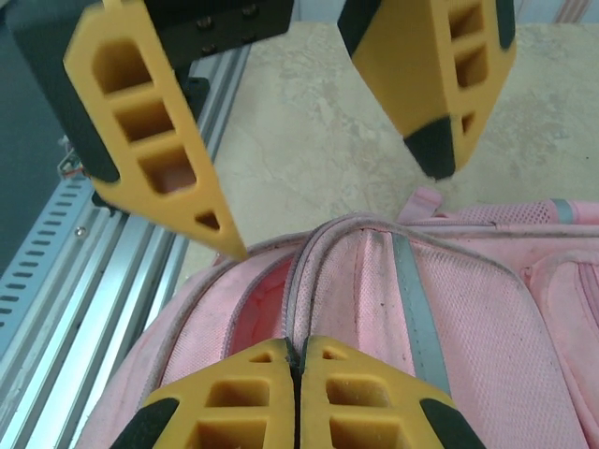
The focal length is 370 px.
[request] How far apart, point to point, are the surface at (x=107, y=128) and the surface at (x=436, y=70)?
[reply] 8cm
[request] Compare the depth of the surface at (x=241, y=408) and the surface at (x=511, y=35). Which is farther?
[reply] The surface at (x=511, y=35)
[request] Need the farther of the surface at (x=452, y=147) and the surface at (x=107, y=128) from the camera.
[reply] The surface at (x=452, y=147)
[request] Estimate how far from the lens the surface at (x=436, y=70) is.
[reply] 10cm
